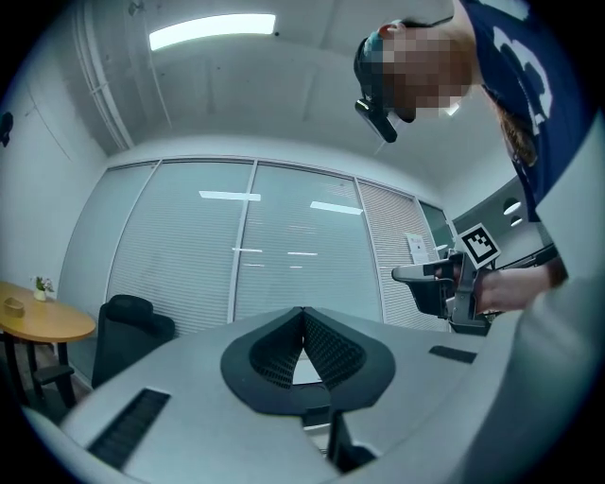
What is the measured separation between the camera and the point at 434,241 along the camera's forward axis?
1.457m

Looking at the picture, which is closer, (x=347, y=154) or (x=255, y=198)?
(x=255, y=198)

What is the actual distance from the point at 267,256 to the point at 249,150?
1189 millimetres

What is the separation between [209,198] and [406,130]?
313.4 cm

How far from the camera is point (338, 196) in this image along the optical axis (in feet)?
4.419

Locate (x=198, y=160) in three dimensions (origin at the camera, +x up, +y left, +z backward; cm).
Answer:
(81.8, 105.2, -115.9)

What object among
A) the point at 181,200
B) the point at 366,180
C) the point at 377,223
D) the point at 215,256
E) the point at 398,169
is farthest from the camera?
the point at 398,169

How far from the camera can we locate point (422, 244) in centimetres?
136.9

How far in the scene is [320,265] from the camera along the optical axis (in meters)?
1.025

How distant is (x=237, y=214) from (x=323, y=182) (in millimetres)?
879

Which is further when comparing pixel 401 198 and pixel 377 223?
pixel 401 198

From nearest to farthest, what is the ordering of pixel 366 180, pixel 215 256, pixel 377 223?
pixel 215 256 < pixel 377 223 < pixel 366 180

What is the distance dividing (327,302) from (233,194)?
3.666ft

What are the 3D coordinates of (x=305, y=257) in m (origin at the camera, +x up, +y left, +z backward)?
(-0.126, -0.027, -1.022)

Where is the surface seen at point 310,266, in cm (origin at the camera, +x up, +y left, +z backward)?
(-18.6, -6.0, -100.5)

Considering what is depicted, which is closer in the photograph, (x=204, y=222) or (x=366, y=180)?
(x=204, y=222)

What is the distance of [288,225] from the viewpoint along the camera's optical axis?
3.592 ft

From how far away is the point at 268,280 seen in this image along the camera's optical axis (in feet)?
2.969

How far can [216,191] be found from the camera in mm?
1068

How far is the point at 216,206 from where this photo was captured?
101.9 cm

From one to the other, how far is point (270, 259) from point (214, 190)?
77.9 centimetres

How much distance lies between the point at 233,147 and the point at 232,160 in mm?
232

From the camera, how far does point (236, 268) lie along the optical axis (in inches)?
34.42
